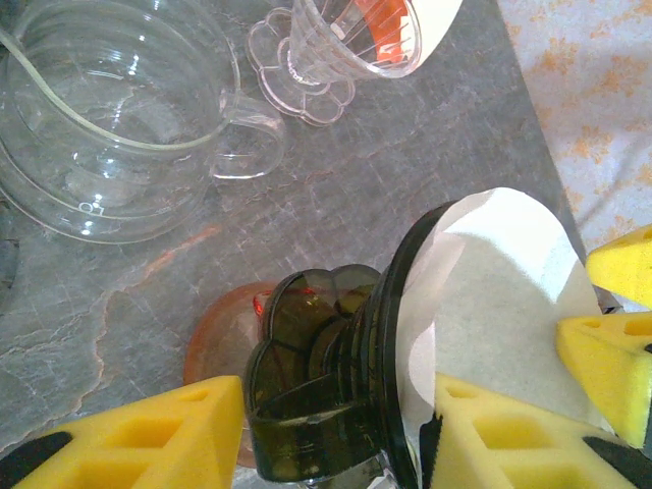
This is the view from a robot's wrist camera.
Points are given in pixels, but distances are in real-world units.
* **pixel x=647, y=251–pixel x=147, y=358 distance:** 10 inches
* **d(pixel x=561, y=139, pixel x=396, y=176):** 16 inches
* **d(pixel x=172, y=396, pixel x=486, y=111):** 20 inches
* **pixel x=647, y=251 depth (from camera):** 7 inches
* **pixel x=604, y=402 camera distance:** 5 inches
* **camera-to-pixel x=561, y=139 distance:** 24 inches
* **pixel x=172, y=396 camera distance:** 3 inches
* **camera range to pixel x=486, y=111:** 20 inches
